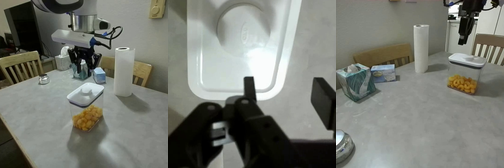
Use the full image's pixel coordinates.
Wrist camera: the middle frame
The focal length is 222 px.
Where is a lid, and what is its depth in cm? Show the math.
Position in the image: (227, 75)
Endpoints: (187, 28), (296, 28)
Apparent span = 296 - 187 = 109 px
Real span ≈ 10.9 cm
Depth = focal length · real span / apparent span = 222 · 10.9 / 109 = 22.2 cm
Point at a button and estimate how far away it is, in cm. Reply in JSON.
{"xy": [243, 30], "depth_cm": 21.8}
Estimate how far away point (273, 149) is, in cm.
8.2
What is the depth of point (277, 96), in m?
0.456
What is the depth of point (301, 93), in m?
0.461
